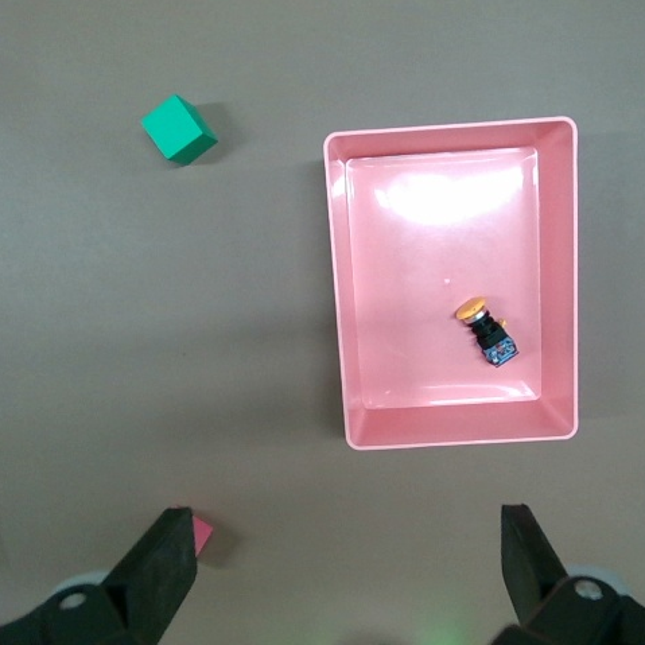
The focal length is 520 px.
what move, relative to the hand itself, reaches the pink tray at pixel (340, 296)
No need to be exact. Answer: 1 inch to the left, 2 inches up, 14 inches forward
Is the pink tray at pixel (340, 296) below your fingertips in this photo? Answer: no
